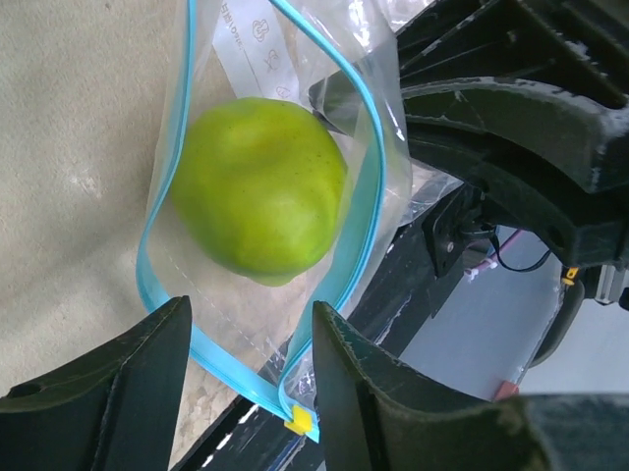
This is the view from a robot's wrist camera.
**Is the green pear's width under 4.5 centimeters? Reply YES or NO.**
NO

